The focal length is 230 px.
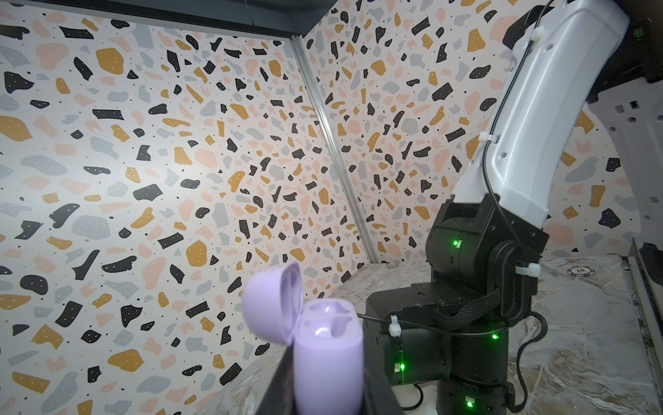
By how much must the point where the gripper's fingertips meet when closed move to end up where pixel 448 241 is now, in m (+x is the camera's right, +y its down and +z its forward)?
(0.115, -0.031, 0.124)

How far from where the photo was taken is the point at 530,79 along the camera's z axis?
204mm

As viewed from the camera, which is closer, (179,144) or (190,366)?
(190,366)

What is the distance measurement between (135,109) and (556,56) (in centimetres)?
79.2

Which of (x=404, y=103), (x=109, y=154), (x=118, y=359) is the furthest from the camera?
(x=404, y=103)

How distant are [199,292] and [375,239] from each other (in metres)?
0.70

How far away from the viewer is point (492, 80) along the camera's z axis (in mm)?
617

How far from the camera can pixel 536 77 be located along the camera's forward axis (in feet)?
0.65

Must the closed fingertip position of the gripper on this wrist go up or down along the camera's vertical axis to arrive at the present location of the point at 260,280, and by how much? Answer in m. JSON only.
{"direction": "up", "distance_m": 0.032}

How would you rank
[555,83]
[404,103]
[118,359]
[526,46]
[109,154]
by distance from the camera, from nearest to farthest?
[555,83] → [526,46] → [118,359] → [109,154] → [404,103]

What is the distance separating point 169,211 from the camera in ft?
1.99

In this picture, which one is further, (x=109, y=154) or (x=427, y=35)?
(x=427, y=35)

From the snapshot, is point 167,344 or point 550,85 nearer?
point 550,85

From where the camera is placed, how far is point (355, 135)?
93.4cm

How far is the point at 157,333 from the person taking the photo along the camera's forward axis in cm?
55.9

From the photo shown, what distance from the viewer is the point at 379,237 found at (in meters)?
1.01

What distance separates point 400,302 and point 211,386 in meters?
0.65

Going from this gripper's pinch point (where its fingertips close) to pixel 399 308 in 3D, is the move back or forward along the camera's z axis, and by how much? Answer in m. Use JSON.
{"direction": "forward", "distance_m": 0.097}

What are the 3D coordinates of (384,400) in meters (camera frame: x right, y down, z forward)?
(0.016, 0.046, 0.063)

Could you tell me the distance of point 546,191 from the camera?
0.19m

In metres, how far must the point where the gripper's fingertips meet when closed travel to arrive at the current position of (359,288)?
0.76

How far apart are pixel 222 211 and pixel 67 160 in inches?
12.93

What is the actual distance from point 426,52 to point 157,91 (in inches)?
30.28

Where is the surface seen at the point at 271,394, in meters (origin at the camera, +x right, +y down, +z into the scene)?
(-0.016, 0.046, 0.066)

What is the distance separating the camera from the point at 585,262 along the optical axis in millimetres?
512

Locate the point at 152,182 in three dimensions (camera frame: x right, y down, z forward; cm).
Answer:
(-44.3, -8.8, 59.1)

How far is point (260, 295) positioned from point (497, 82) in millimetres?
798
